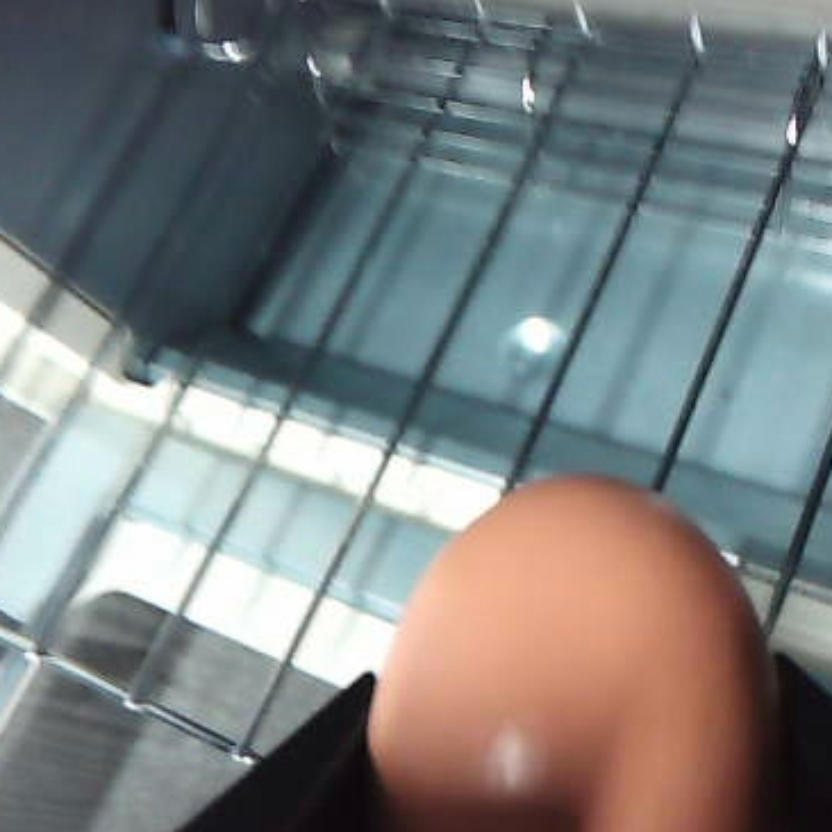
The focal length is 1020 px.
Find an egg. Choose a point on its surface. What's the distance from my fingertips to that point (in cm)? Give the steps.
Where the fingertips would meet: at (578, 695), depth ≈ 12.3 cm
Egg: at (576, 703), depth ≈ 8.6 cm
Forward = object depth - fingertip depth = 8.6 - 12.3 = -3.7 cm
Right of the fingertips ≈ 0.0 cm
Down from the fingertips ≈ -0.8 cm
Distance = √(forward² + right² + down²) = √((-3.7)² + 0.0² + (-0.8)²) = 3.8 cm
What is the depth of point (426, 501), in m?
0.207
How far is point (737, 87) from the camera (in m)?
0.221
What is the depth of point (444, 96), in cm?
24.4
